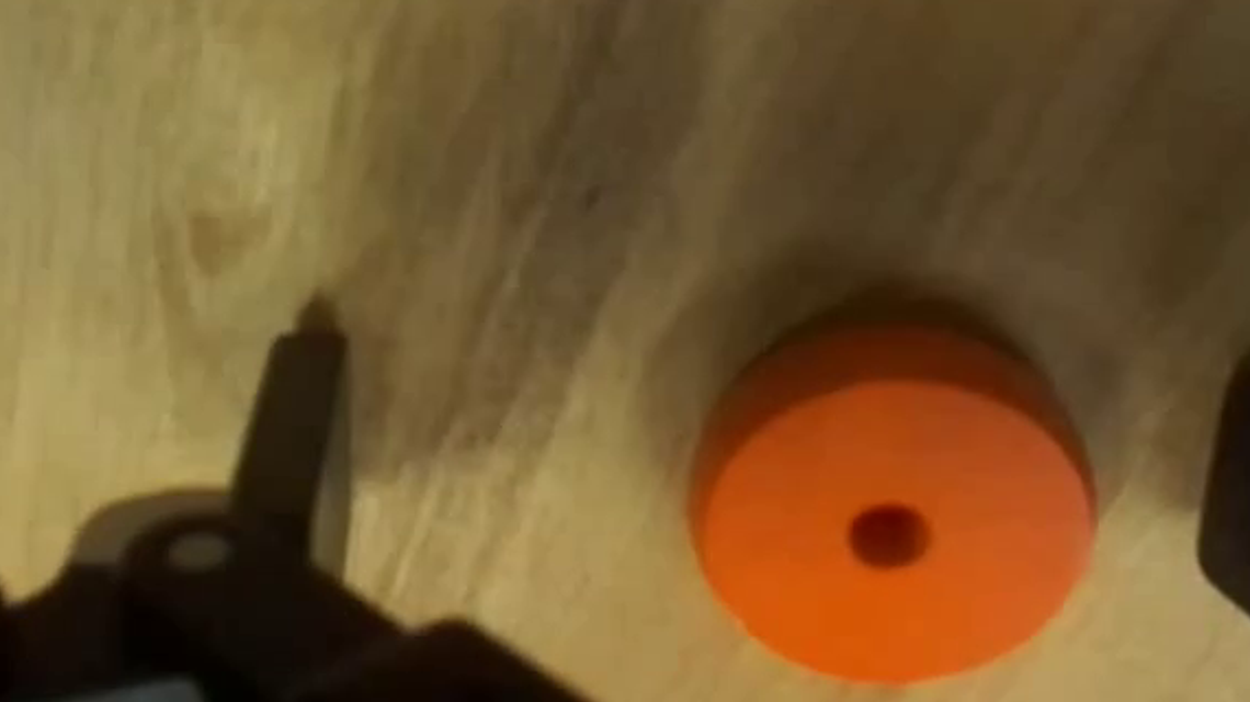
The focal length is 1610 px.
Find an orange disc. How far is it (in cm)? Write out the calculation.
Location: (891, 496)
Edges: (694, 534), (1081, 470)
Size in pixels = √((1081 − 694)² + (534 − 470)²) = 392 px
Actual size ≈ 3.5 cm
Depth = focal length × actual size ÷ size in pixels = 1610 × 3.5 ÷ 392 = 14.4 cm
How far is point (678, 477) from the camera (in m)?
0.16
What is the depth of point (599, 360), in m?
0.16
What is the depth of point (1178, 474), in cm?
15.6
